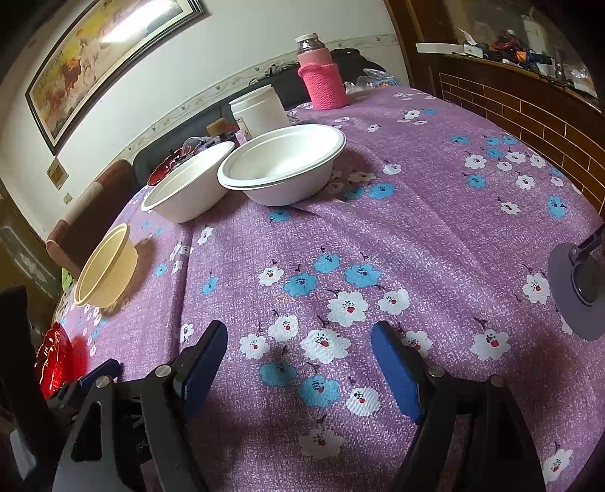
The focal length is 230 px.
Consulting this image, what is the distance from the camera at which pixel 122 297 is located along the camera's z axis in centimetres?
24.6

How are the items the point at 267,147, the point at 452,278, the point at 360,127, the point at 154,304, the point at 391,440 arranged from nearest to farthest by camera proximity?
the point at 391,440
the point at 452,278
the point at 154,304
the point at 267,147
the point at 360,127

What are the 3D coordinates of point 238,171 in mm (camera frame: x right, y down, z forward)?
(-67, -99, 238)

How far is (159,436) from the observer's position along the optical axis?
0.04 meters

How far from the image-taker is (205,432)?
0.360 feet

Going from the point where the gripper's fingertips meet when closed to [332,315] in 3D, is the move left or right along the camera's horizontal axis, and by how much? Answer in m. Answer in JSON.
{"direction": "right", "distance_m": 0.019}

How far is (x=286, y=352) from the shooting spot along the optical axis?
13.4cm

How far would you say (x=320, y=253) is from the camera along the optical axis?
175 mm

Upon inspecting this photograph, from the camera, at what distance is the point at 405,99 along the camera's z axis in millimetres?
339

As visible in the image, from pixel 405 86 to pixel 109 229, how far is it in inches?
34.91

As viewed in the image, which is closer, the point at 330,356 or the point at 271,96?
the point at 330,356

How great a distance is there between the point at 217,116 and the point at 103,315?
137.9cm

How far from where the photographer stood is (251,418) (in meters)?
0.11

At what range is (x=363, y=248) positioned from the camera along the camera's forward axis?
0.16m

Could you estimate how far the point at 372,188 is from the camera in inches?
7.92

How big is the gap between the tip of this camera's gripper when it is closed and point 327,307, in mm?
23

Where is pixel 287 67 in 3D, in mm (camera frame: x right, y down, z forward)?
(-76, -1260, 1122)

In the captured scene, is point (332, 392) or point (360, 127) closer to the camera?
point (332, 392)

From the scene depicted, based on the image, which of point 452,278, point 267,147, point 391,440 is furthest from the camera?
point 267,147

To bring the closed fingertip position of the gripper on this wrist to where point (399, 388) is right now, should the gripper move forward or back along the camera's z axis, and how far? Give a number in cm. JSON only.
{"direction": "back", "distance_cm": 5.3}

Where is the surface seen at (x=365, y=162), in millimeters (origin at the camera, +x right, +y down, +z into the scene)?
(74, -111, 236)

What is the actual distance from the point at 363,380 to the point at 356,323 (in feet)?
0.12

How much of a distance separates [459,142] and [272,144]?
0.759ft

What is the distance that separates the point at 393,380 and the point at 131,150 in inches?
84.93

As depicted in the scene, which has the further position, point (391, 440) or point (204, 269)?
point (204, 269)

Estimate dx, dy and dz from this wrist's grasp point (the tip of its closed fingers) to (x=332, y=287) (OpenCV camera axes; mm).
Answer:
(21, -19, 24)

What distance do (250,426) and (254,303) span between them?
8.8cm
